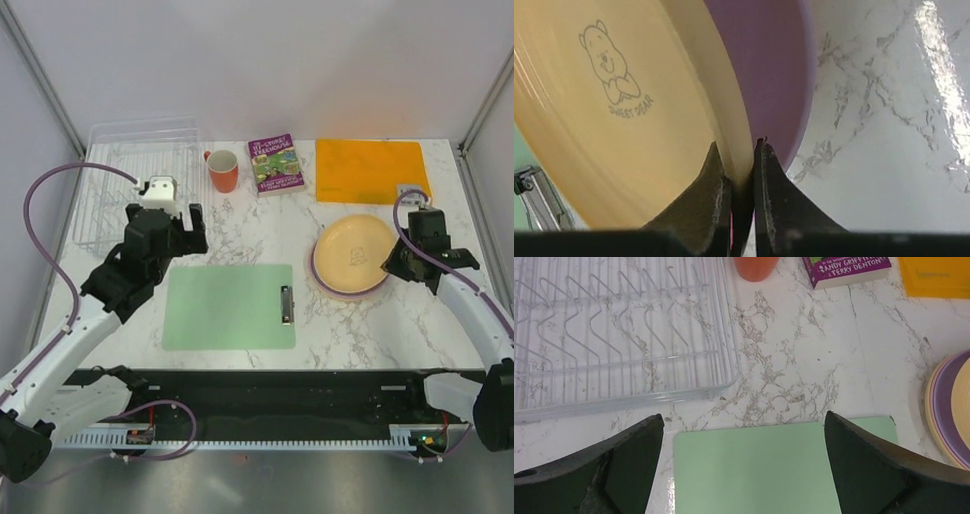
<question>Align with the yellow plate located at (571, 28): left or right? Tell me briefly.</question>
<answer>From what I can see, left.</answer>
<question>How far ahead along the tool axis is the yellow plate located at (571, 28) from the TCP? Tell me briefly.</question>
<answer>Around 0.053 m forward.</answer>
